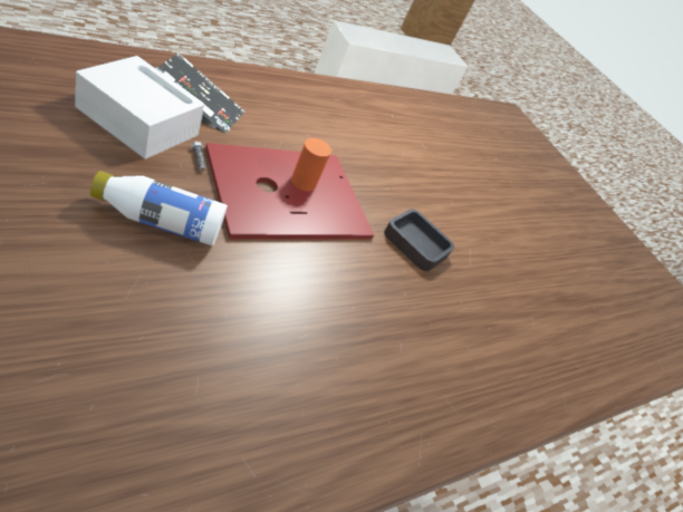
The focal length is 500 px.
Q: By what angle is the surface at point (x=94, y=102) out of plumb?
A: approximately 0°
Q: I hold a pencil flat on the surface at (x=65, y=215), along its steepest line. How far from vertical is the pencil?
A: approximately 90°
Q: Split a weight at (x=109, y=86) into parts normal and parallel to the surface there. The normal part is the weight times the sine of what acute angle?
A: approximately 89°
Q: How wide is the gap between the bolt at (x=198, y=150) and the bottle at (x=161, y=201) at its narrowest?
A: approximately 82 millimetres
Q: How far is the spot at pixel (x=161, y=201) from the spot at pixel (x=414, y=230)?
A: approximately 361 millimetres
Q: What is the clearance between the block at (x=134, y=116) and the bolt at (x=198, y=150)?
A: approximately 15 millimetres
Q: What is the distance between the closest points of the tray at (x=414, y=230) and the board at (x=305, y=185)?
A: approximately 25 millimetres
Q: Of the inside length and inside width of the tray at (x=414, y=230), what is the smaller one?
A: approximately 60 millimetres
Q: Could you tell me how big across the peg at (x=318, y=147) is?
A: approximately 38 millimetres
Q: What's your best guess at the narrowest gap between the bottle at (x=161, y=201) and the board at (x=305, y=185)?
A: approximately 7 millimetres
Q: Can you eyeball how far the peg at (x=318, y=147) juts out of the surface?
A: approximately 63 millimetres
